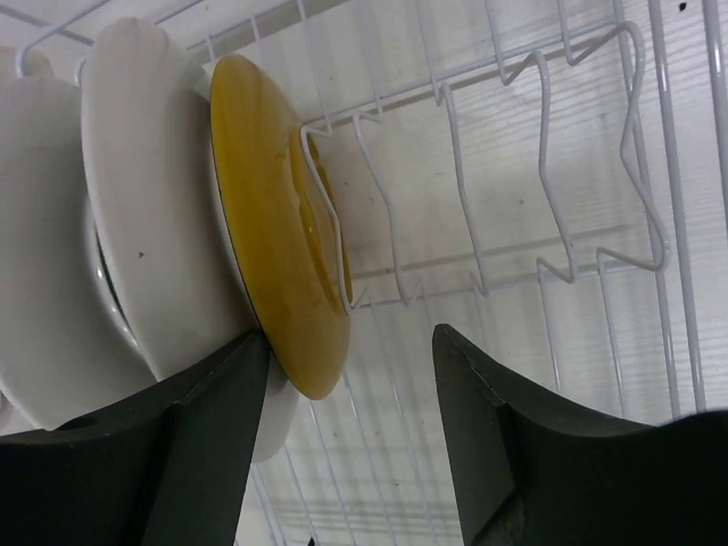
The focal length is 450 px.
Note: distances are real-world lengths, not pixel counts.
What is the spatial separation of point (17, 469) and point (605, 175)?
24.3 centimetres

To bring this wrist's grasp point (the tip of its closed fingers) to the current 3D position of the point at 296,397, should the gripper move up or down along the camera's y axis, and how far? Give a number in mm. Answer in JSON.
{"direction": "down", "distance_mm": 27}

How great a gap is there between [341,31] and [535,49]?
0.334ft

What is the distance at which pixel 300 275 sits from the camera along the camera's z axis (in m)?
0.149

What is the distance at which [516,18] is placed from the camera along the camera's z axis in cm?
21.5

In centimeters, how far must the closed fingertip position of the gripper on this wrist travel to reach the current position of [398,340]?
14.0

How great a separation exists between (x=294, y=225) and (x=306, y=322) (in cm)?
3.3

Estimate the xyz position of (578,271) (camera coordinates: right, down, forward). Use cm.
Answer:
(11.2, -0.3, 23.7)

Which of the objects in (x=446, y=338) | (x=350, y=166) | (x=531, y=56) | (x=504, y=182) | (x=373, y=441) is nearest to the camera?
(x=446, y=338)

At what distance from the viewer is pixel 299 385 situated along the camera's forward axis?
0.158 metres

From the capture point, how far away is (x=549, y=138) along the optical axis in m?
0.224

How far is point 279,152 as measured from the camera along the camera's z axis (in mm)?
151

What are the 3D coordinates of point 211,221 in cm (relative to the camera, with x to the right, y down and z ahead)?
(-4.4, -1.6, 12.8)

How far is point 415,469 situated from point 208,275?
0.764 ft

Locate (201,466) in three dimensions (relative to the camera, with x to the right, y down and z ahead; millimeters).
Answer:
(-33, 38, 89)

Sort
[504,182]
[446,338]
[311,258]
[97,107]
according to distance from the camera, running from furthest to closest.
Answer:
[504,182], [311,258], [446,338], [97,107]

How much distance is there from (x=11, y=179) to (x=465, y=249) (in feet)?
0.673

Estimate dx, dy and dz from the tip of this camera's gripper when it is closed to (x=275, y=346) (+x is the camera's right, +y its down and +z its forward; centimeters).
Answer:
(-2.3, 0.3, -0.7)

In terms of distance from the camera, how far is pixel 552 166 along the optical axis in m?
0.227

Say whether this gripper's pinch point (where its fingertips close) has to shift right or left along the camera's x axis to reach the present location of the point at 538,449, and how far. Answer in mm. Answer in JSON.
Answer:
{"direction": "right", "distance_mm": 27}

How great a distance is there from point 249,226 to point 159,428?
69 mm

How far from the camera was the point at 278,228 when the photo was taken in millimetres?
139

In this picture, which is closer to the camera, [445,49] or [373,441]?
[445,49]

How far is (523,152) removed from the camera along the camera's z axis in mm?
230

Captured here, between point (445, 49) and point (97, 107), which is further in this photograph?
point (445, 49)

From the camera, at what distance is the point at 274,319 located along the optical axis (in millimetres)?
139

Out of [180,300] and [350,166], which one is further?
[350,166]
